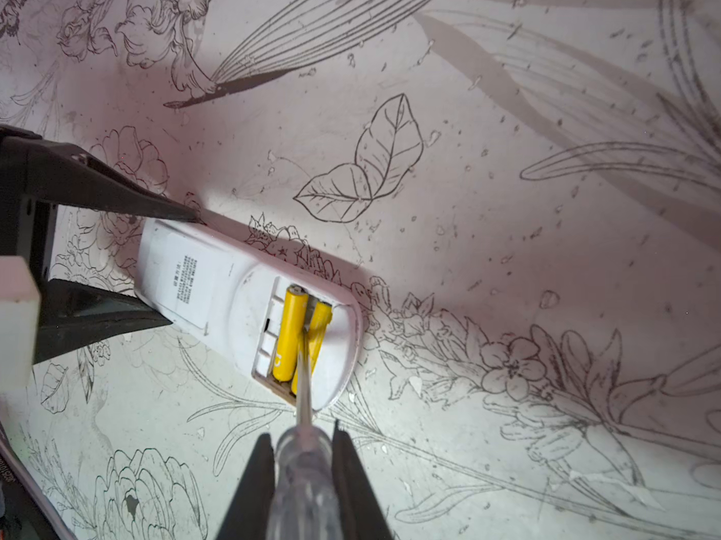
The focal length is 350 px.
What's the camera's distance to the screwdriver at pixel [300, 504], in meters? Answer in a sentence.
From where the picture was taken, the screwdriver at pixel [300, 504] is about 0.069 m away.

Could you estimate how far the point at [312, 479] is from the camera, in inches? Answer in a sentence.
The camera is separated from the point at [312, 479] by 3.0 in.

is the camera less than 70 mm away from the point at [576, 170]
No

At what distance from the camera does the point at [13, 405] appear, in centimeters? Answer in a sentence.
Along the camera's viewing axis, the point at [13, 405] is 29.3 cm out.

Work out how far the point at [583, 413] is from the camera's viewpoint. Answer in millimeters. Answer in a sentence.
The camera is separated from the point at [583, 413] by 135 mm.

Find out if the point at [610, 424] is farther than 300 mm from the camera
No

